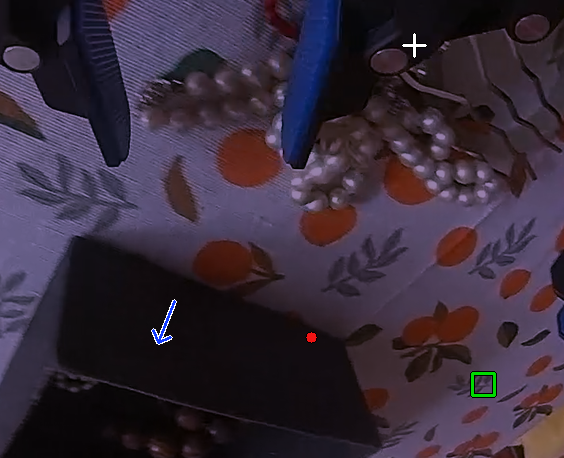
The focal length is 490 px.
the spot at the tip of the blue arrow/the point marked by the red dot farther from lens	the point marked by the red dot
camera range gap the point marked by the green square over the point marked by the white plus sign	20.3 cm
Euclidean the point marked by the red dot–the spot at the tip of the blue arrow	7.9 cm
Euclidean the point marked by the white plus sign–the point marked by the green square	26.2 cm
